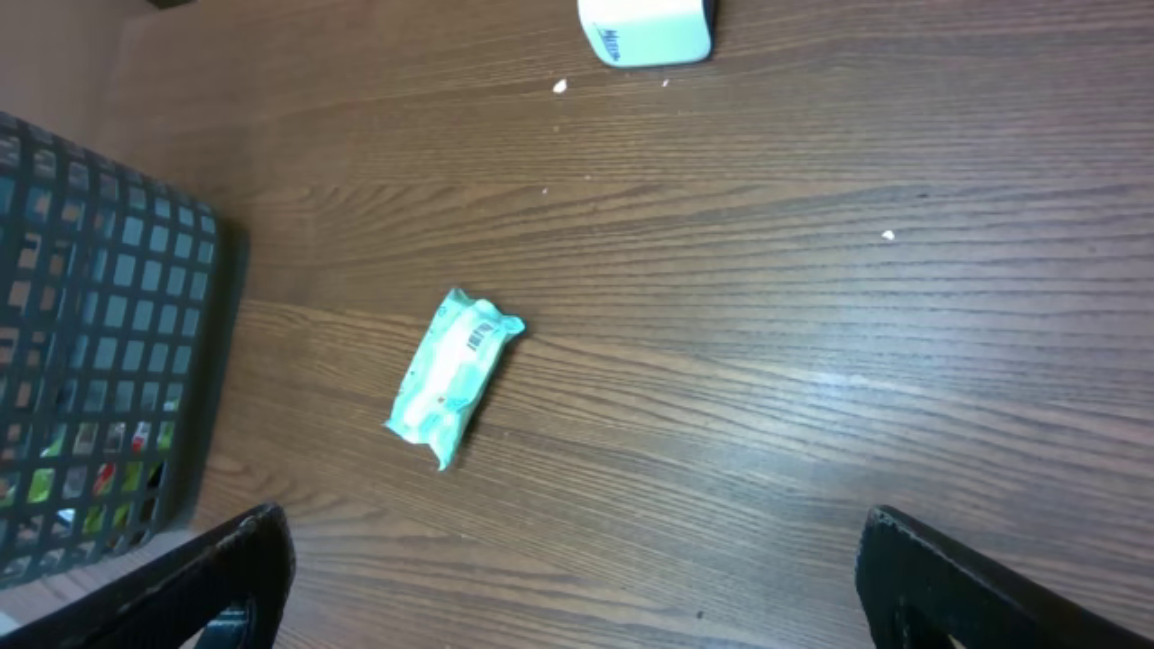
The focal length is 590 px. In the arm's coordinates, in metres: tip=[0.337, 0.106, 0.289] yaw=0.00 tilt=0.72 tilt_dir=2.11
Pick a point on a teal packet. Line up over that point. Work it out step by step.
Teal packet: pixel (471, 332)
Spot straight below the gripper: (773, 453)
Error right in the image ~ -0.210 m
Error up in the image ~ 0.085 m
Image right, in the arm's axes = (cos(yaw), sin(yaw)) = (cos(0.00), sin(0.00)) = (1.000, 0.000)
Image up, in the arm's axes = (-sin(yaw), cos(yaw)) = (0.000, 1.000)
Move = error right * image right + error up * image up = -0.210 * (1.000, 0.000) + 0.085 * (0.000, 1.000) = (-0.210, 0.085) m
Target = tip + move = (0.337, 0.106) + (-0.210, 0.085) = (0.127, 0.191) m
Length of the move = sqrt((-0.210)**2 + 0.085**2) = 0.227 m
Lined up already (within 0.02 m)? 0.227 >= 0.02, so no
